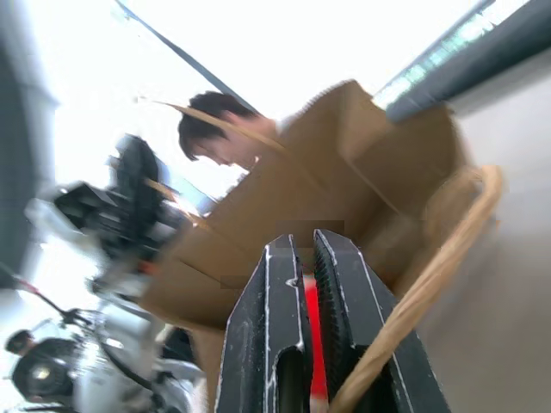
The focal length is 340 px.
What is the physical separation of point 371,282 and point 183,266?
0.199 meters

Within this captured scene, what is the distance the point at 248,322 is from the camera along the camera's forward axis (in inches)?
2.48

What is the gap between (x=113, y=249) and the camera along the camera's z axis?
256 mm

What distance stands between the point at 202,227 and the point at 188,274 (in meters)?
0.039

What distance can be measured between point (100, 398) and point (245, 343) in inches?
12.05

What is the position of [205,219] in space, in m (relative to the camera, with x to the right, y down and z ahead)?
(-0.046, 0.009, 0.239)

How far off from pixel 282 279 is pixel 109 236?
8.72 inches

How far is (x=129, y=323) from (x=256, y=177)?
17.6 cm

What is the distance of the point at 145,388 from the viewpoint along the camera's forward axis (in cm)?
30.7

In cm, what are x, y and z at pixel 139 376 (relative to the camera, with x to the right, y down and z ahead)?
(-11.9, 15.4, 30.4)

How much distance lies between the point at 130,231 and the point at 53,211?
0.191 feet

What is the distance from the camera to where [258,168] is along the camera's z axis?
0.239 meters

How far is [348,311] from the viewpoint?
0.202 feet

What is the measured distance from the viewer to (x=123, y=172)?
9.24 inches

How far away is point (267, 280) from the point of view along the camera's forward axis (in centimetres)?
7.0

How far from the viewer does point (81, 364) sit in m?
0.295

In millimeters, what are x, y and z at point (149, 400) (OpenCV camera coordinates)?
(-114, 181, 312)

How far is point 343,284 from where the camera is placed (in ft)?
0.221
